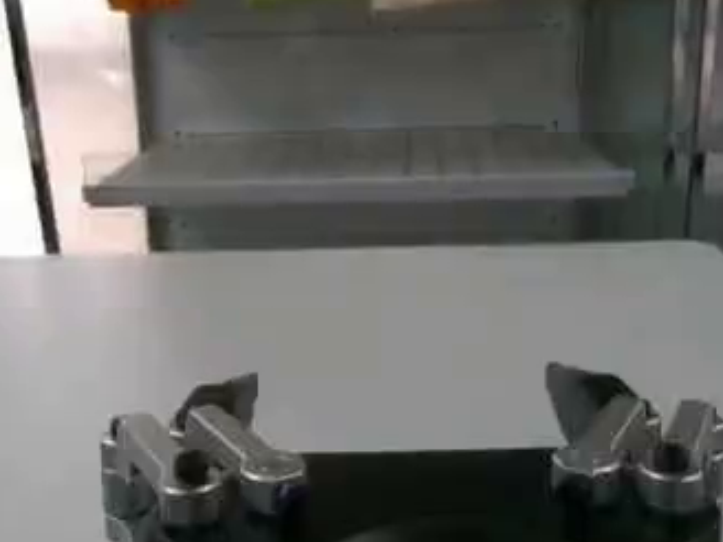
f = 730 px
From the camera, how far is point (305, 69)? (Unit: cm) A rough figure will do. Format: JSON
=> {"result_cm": 150}
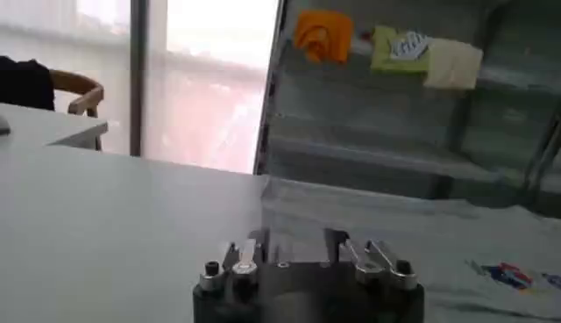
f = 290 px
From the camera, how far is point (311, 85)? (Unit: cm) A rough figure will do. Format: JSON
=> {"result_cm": 134}
